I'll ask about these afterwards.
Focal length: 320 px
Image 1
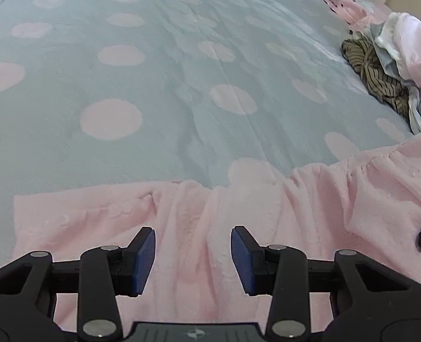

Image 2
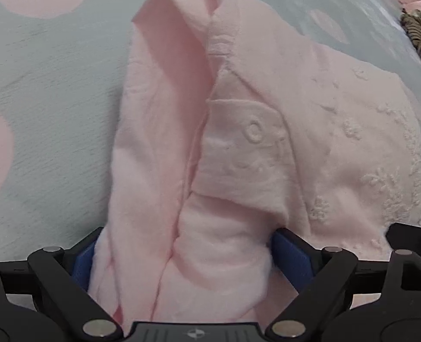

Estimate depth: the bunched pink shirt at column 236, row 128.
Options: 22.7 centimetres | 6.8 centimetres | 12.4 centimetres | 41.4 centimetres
12.4 centimetres

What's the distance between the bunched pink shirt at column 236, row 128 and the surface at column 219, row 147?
1.0 centimetres

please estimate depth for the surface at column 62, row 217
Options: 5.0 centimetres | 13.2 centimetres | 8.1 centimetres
13.2 centimetres

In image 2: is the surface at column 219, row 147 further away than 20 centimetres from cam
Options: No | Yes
No

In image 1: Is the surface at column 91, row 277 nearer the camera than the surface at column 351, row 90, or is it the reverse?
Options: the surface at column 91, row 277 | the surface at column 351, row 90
the surface at column 91, row 277

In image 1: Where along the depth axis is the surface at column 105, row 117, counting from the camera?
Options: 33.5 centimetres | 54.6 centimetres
33.5 centimetres

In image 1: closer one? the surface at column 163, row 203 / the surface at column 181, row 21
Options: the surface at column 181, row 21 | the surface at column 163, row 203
the surface at column 163, row 203

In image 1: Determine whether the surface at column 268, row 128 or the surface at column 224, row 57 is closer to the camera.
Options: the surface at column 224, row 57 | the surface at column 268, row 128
the surface at column 268, row 128

